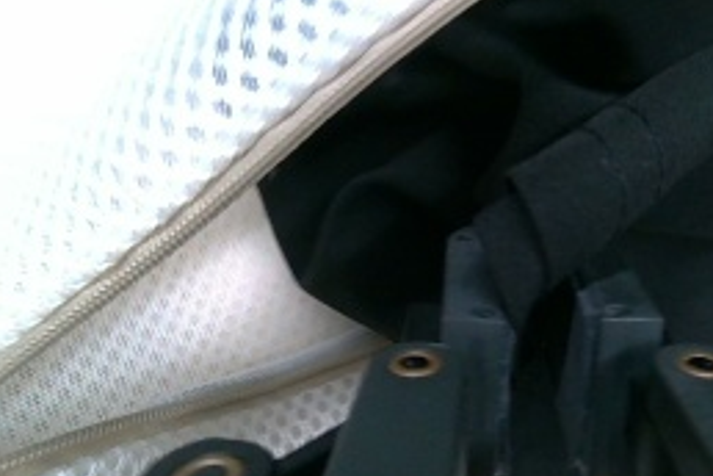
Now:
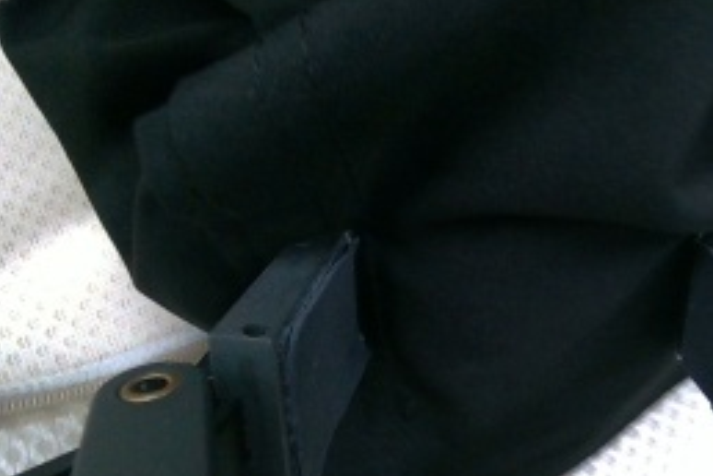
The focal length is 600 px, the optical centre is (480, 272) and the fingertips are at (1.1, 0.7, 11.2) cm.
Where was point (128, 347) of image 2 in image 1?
[292, 349]
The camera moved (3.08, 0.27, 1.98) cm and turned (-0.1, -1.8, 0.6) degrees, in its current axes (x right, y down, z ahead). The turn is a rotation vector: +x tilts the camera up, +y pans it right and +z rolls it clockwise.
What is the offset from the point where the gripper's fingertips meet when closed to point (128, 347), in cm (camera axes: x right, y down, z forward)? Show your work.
In image 1: (292, 349)
Lens distortion: small
Without the rotation = (292, 349) rotated by (0.1, 1.8, -0.6) degrees = (313, 349)
Disparity in x = 313 − 128 = 185 px
Pixels from centre = 313 − 480 = -167 px
Depth = (focal length × move right − pixels from centre × move ahead) / disparity = (600 × 3.08 − (-167) × 1.98) / 185 = (1848 − (-330.66)) / 185 = 2178.66 / 185 = 11.8 cm
Right of the camera = (x − centre x) × depth / focal length = (128 − 480) × 11.8 / 600 = -6.9 cm
Down from the camera = (y − centre y) × depth / focal length = (347 − 272) × 11.8 / 600 = 1.5 cm
Offset = (right, down, depth) − fingertips = (-6.9, 1.5, 11.8) − (1.1, 0.7, 11.2) = (-8.0, 0.8, 0.6) cm
Between the fingers? no
